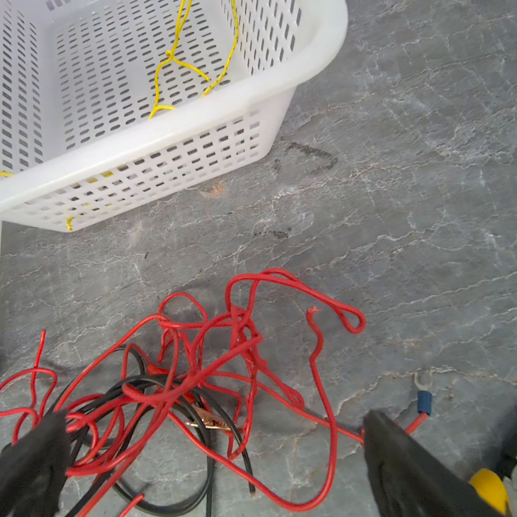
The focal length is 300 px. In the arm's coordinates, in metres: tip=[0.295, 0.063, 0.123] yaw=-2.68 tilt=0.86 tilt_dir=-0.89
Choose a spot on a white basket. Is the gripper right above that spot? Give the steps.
White basket: at (37, 79)
Where the gripper would land: (250, 405)
Gap right in the image ≈ -0.205 m
Gap up in the image ≈ 0.288 m
Image right, in the arm's axes = (cos(yaw), sin(yaw)) = (cos(-2.68), sin(-2.68)) = (-0.895, -0.445)
Image up, in the arm's axes = (-sin(yaw), cos(yaw)) = (0.445, -0.895)
Move = gap right · image right + gap up · image up = -0.205 · (-0.895, -0.445) + 0.288 · (0.445, -0.895) = (0.312, -0.167) m
Goal = tip + move = (0.295, 0.063) + (0.312, -0.167) = (0.607, -0.104) m
Length of the move = √(0.312² + (-0.167)²) = 0.354 m
Lined up (within 0.02 m)? 0.354 ≥ 0.02, so no
